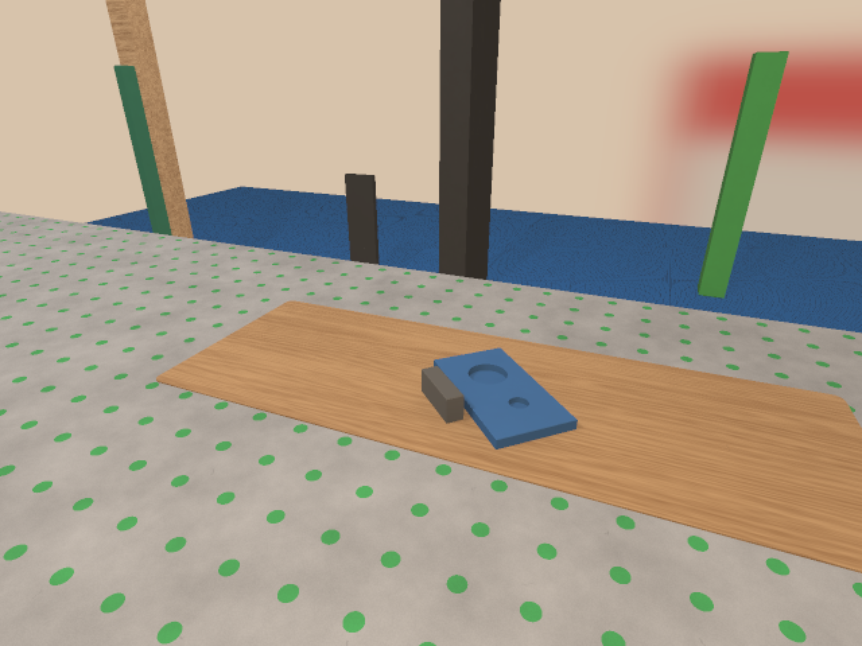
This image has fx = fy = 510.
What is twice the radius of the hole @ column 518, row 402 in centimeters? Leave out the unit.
2
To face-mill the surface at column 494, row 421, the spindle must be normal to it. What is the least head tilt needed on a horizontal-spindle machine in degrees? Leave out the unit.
89
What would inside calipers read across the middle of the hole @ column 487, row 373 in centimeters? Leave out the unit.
4
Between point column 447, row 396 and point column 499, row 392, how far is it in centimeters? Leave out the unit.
6
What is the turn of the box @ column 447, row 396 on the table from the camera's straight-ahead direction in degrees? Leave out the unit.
23
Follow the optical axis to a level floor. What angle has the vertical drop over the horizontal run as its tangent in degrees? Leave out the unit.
25
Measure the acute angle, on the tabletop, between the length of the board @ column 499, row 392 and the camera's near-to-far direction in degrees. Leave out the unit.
21
